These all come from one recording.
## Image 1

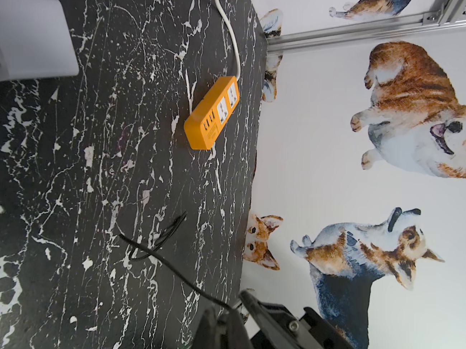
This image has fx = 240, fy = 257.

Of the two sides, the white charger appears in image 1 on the left.
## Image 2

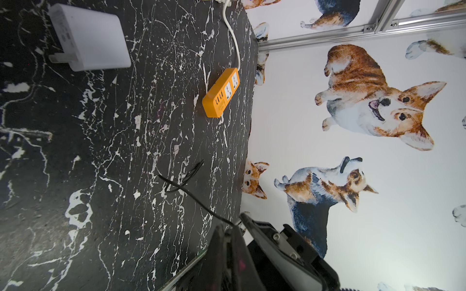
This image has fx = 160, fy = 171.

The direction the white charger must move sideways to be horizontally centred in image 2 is right.
